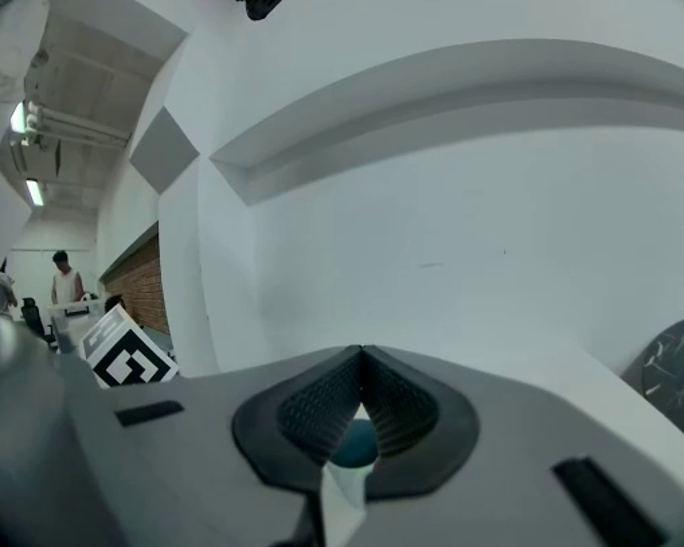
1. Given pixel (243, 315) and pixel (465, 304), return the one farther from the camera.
Pixel (243, 315)
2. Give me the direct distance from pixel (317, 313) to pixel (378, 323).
Roughly 186 mm
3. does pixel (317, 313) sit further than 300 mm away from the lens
Yep
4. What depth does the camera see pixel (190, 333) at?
Roughly 618 mm
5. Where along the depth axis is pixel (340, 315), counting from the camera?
Roughly 576 mm
